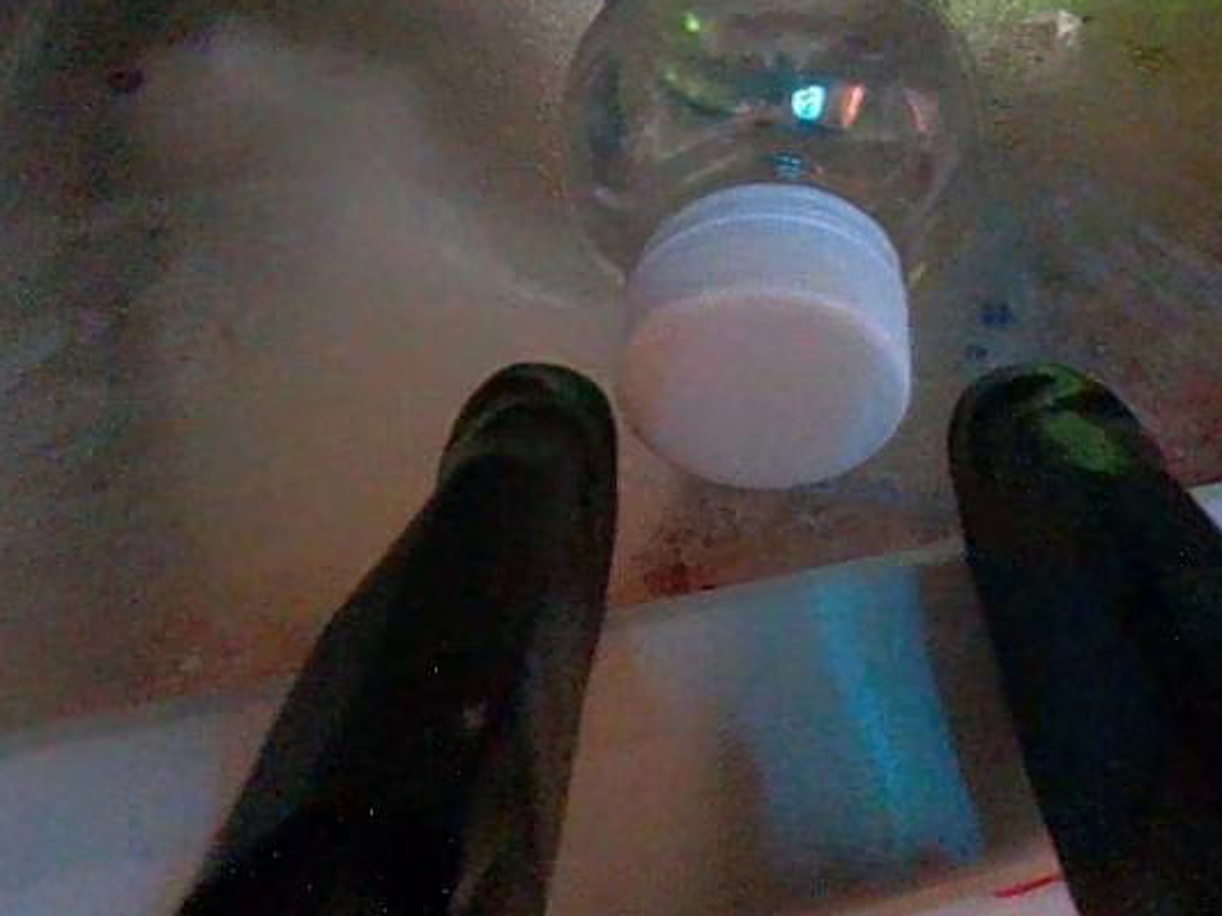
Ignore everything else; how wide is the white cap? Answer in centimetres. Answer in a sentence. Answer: Width-wise, the white cap comes in at 2.6 cm.
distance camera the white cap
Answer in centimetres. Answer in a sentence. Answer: The distance between the camera and the white cap comes out to 8.5 cm.
